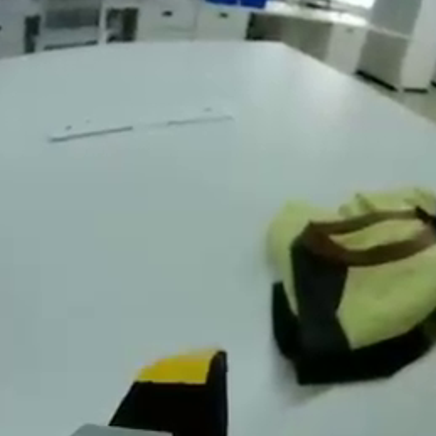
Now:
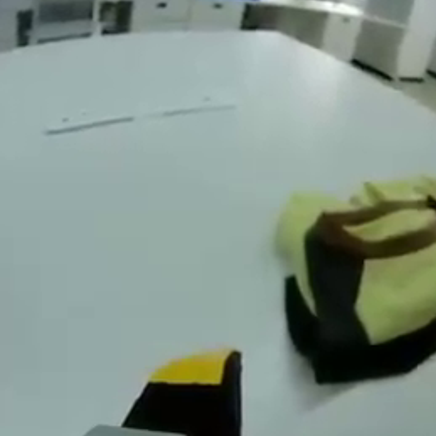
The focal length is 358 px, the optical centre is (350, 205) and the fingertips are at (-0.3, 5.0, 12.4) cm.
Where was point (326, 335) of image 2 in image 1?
[307, 339]
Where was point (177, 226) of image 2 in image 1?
[172, 232]
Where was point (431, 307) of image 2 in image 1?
[413, 314]
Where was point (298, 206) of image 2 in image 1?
[290, 214]
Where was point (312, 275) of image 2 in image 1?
[297, 282]
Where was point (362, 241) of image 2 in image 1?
[347, 250]
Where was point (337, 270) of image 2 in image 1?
[322, 277]
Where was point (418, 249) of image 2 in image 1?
[402, 259]
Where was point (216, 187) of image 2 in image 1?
[211, 196]
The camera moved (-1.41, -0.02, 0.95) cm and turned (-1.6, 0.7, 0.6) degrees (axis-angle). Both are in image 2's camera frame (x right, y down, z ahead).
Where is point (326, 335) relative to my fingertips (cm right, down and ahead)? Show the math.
Same point in image 1: (307, 339)
Lens distortion: small
Corrected for the turn = (307, 339) rotated by (1.6, -0.7, -0.6) degrees = (304, 328)
Shift in x = 304 - 326 = -22 px
Pixels from centre = 304 - 350 = -46 px
Depth = (focal length · move right - pixels from centre · move ahead) / shift = (358 · (-1.41) - (-46) · 0.95) / (-22) = (-504.78 - (-43.7)) / (-22) = -461.08 / (-22) = 21.0 cm
Right of the camera ≈ -1.5 cm
Down from the camera ≈ 8.0 cm
From the fingertips = (right, down, depth) - fingertips = (-1.5, 8.0, 21.0) - (-0.3, 5.0, 12.4) = (-1.2, 3.0, 8.6) cm
Is that point where the fingertips would close? no
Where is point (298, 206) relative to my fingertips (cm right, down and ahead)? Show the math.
Same point in image 1: (290, 214)
Lens distortion: too large to triangulate
Estimated depth ≈ 33.9 cm
Right of the camera = (x - centre x) · depth / focal length = (298 - 350) · 33.9 / 358 = -4.9 cm
Down from the camera = (y - centre y) · depth / focal length = (206 - 205) · 33.9 / 358 = 0.1 cm
From the fingertips = (right, down, depth) - fingertips = (-4.9, 0.1, 33.9) - (-0.3, 5.0, 12.4) = (-4.6, -4.9, 21.5) cm
Is that point where the fingertips would close? no
